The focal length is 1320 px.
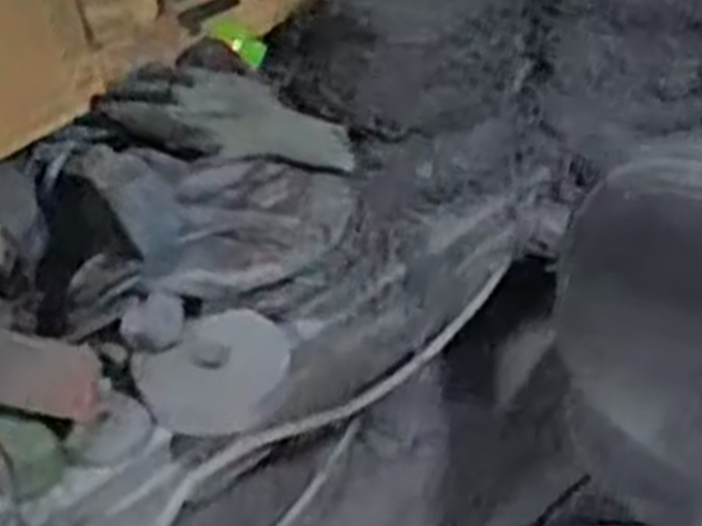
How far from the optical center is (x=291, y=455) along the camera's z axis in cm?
120.3

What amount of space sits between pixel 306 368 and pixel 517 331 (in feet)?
1.271

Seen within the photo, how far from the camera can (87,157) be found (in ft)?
3.336

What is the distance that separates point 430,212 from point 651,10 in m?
0.280

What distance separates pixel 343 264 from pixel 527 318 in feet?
1.205

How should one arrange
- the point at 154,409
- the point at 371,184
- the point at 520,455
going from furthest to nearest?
the point at 520,455
the point at 371,184
the point at 154,409

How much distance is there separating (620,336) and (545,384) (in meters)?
0.362

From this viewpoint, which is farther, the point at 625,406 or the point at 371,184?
the point at 625,406

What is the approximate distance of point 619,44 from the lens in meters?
1.201

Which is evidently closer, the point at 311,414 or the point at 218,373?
the point at 218,373

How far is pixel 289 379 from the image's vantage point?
103.4 cm

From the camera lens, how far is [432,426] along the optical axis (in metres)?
1.327

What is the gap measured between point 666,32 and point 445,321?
0.330 meters

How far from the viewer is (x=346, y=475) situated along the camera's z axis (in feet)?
4.244

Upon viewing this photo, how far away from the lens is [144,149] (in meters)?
1.011

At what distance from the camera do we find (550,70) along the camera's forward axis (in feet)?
3.934

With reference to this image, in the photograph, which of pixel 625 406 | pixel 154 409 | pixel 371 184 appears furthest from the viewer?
pixel 625 406

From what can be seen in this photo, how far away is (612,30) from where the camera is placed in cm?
119.7

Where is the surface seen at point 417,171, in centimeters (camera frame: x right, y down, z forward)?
(5.5, -7.7, 111.0)

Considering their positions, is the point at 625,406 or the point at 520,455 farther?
the point at 520,455

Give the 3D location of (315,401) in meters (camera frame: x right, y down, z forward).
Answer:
(-0.030, 0.113, 1.094)

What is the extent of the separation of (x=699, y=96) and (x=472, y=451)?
1.505 ft

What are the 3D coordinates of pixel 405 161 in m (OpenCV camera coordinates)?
(0.045, -0.084, 1.093)
